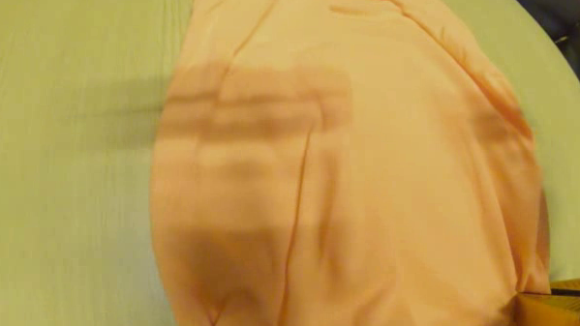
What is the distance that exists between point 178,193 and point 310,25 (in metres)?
0.152

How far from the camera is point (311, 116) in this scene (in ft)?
0.542

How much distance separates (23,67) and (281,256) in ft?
0.695

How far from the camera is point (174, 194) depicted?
135mm

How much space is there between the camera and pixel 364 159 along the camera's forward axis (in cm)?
16.5

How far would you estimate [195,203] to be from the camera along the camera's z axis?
0.447ft

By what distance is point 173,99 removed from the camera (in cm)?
15.1

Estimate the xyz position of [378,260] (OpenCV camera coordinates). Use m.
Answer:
(0.048, 0.054, 0.148)

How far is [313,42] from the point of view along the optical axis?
187 millimetres

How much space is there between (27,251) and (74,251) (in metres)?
0.029

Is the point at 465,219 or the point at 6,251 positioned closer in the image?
the point at 6,251

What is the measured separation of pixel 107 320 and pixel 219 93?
0.143m

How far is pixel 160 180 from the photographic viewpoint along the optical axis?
13.6 cm

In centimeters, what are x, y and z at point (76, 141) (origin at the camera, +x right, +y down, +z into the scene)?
(-10.9, -1.7, 13.3)

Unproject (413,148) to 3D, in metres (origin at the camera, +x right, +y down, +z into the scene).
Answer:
(0.075, -0.012, 0.178)

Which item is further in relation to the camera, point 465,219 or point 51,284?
point 465,219

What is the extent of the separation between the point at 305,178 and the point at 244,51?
0.090 meters

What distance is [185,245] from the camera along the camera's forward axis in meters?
0.129

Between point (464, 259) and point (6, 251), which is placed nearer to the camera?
point (6, 251)

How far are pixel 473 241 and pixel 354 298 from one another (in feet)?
0.317

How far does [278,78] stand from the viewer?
0.169 m
